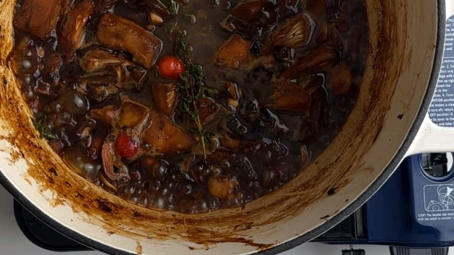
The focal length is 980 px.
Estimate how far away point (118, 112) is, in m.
0.551
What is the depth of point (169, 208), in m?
0.543
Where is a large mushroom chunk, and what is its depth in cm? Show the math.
Position in the image: (113, 68)
Edge pixels: (82, 55), (144, 81)
Apparent span = √((144 - 82)² + (81 - 55)²) = 67 px
Real span ≈ 3.8 cm
Depth = focal length × real span / apparent span = 980 × 3.8 / 67 = 55.6 cm
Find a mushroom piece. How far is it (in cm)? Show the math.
Position in the image: (128, 38)
Edge pixels: (98, 22), (157, 55)
Apparent span = √((157 - 98)² + (55 - 22)²) = 68 px
Real span ≈ 3.8 cm
Depth = focal length × real span / apparent span = 980 × 3.8 / 68 = 54.8 cm
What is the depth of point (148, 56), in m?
0.554
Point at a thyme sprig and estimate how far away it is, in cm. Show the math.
Position in the image: (192, 89)
Edge pixels: (182, 31), (204, 155)
Apparent span = √((204 - 182)² + (155 - 31)²) = 126 px
Real span ≈ 7.1 cm
Depth = focal length × real span / apparent span = 980 × 7.1 / 126 = 55.2 cm
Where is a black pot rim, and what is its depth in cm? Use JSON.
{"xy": [132, 254], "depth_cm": 46.4}
